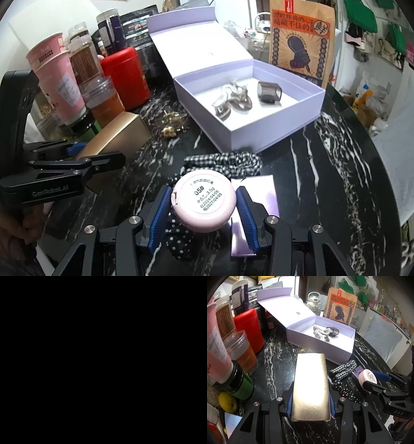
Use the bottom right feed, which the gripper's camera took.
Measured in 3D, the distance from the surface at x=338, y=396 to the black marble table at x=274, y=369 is 7.1 inches.
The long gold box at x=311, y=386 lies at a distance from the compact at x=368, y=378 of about 4.6 inches.
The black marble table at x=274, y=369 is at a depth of 8.0 inches.
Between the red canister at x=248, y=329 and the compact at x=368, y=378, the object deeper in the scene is the red canister.
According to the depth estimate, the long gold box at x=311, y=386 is 3.7 inches from the camera.
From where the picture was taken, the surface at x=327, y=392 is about 3.6 inches away.
